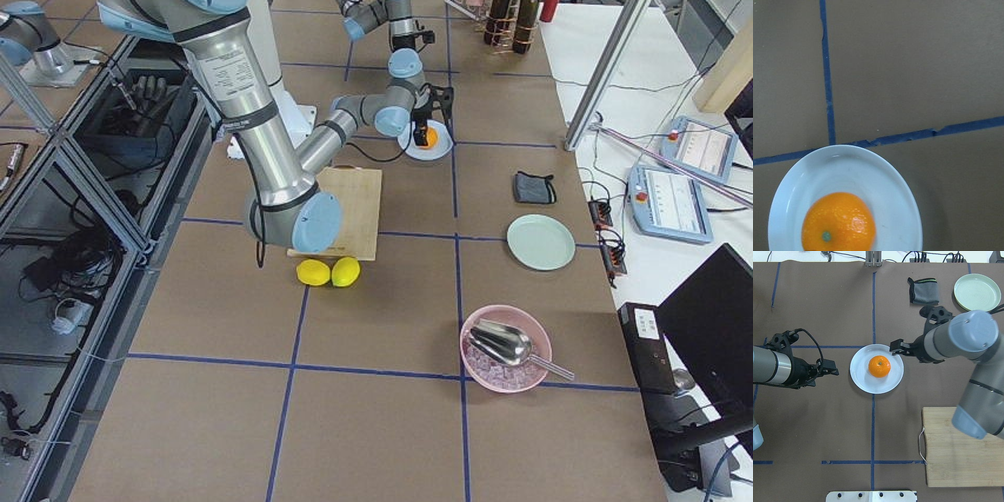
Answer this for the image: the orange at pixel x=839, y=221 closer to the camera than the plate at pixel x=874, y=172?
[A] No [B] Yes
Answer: [B] Yes
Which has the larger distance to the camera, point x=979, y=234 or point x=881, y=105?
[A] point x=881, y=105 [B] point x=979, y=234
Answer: [A] point x=881, y=105
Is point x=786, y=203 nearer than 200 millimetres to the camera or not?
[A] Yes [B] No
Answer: [B] No
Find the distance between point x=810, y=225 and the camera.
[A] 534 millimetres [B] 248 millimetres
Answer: [B] 248 millimetres
